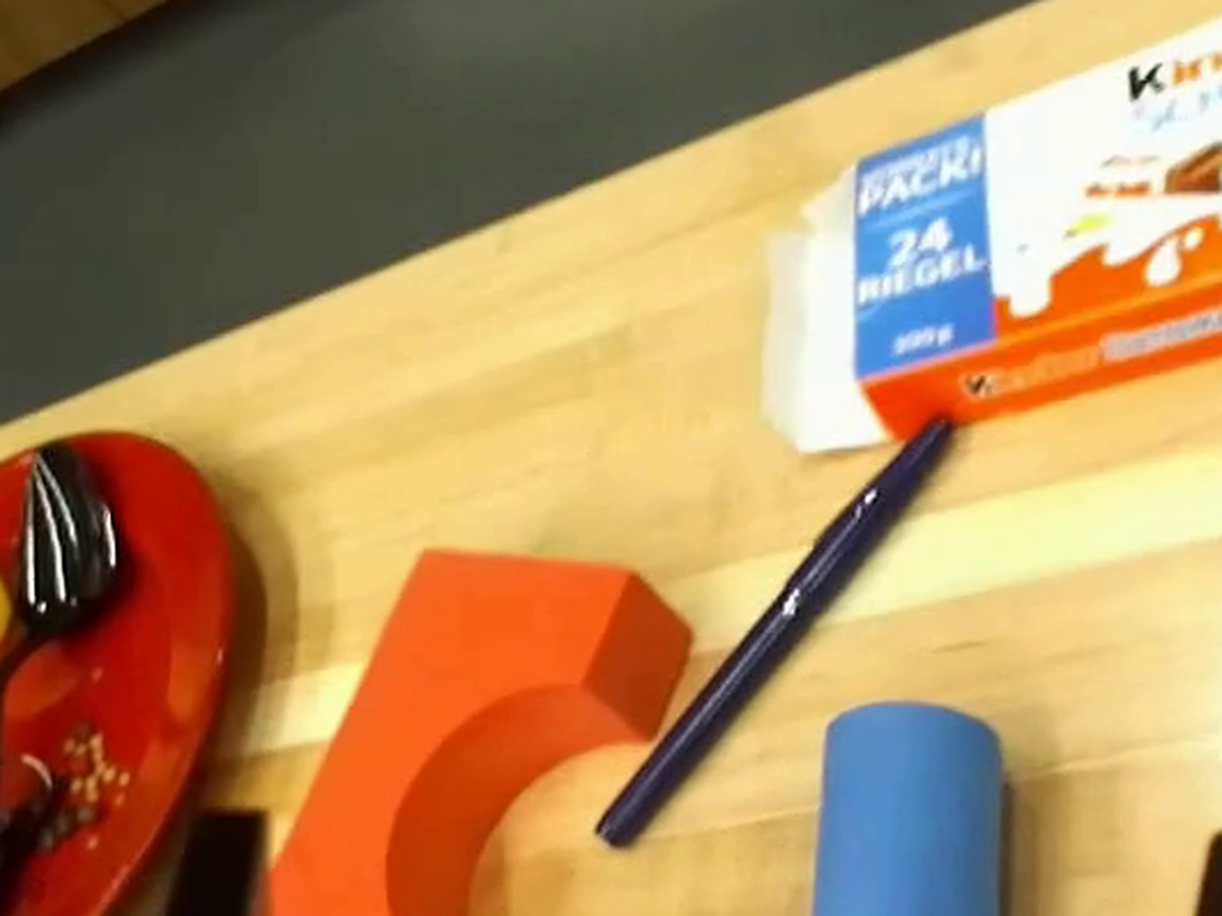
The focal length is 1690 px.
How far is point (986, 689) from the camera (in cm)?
39.9
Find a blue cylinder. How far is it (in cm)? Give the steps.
Location: (910, 857)
Edge pixels: (813, 898), (999, 901)
Size in pixels = sqrt((999 - 813)^2 + (901 - 898)^2) = 186 px
True size ≈ 3.7 cm
Depth = focal length * true size / size in pixels = 1690 * 3.7 / 186 = 33.6 cm
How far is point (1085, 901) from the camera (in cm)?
36.1
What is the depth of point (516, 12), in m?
2.634
